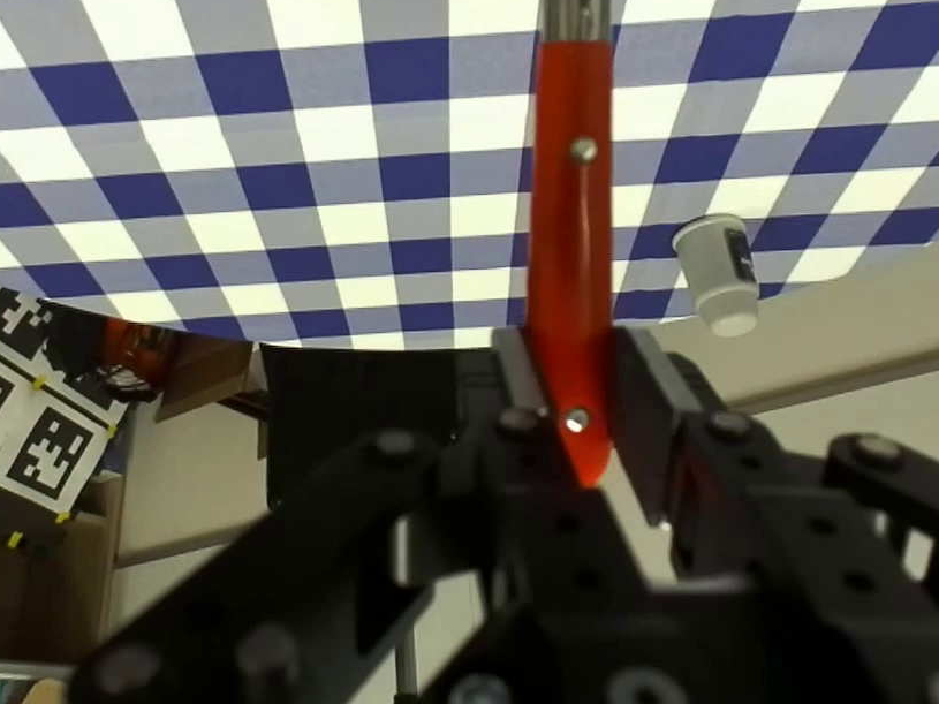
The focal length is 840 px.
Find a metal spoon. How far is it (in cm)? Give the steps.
Position in the image: (573, 164)
Edge pixels: (532, 180), (611, 180)
Size in the image = 611 - 532 = 79 px
Real size ~ 1.4 cm
Depth = focal length * real size / size in the image = 840 * 1.4 / 79 = 14.9 cm
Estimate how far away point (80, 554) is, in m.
2.419
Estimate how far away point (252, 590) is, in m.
0.092
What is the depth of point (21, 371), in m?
1.893
